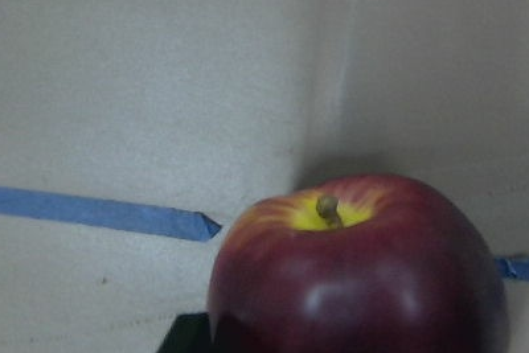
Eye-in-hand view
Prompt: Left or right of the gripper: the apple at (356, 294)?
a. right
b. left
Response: b

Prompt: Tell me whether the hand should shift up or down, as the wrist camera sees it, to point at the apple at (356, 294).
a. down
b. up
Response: b

